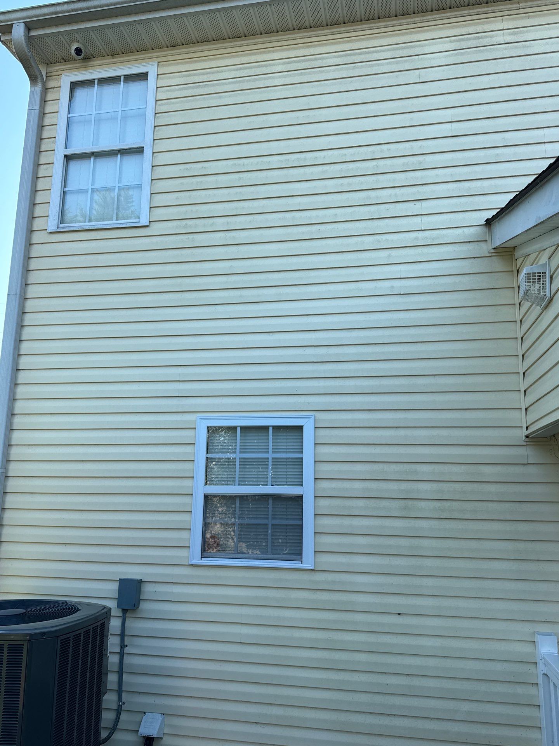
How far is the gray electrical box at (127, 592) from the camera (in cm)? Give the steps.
Edges: (129, 578), (129, 609)
Real size ≈ 20.0 cm
Apparent size = 609 − 578 = 31 px
Focal length ≈ 560 px
Depth = focal length × real size ÷ apparent size = 560 × 20.0 ÷ 31 = 361.3 cm
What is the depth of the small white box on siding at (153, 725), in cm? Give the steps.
Edges: (139, 727), (164, 727)
Real size ≈ 15.0 cm
Apparent size = 164 − 139 = 25 px
Depth = focal length × real size ÷ apparent size = 560 × 15.0 ÷ 25 = 336.0 cm
